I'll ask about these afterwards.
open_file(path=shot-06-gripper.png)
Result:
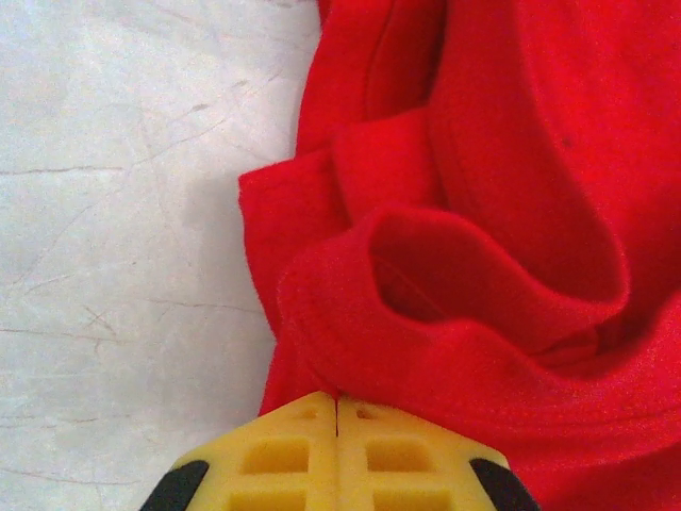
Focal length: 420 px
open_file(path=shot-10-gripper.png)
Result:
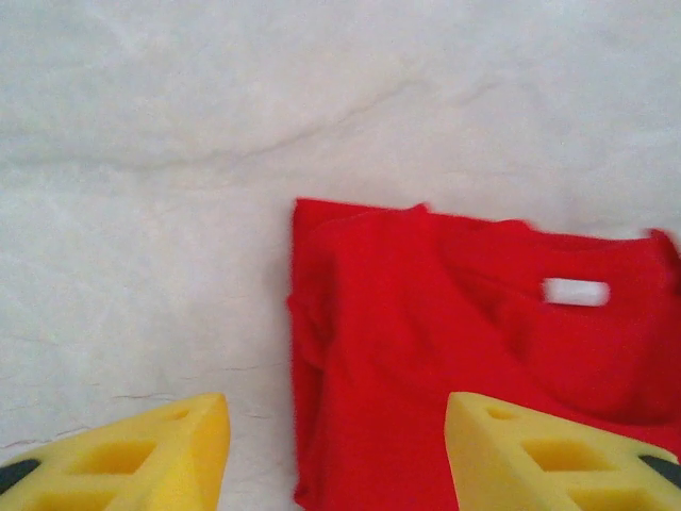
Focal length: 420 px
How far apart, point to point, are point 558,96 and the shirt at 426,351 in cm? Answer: 23.1cm
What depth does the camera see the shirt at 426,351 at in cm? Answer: 17.2cm
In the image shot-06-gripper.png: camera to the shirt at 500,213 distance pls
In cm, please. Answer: 9.1cm
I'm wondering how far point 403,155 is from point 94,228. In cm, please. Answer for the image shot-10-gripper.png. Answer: 16.7cm
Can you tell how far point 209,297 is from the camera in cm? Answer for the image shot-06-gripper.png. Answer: 11.1cm
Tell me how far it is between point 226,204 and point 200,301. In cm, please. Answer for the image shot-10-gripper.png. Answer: 4.9cm
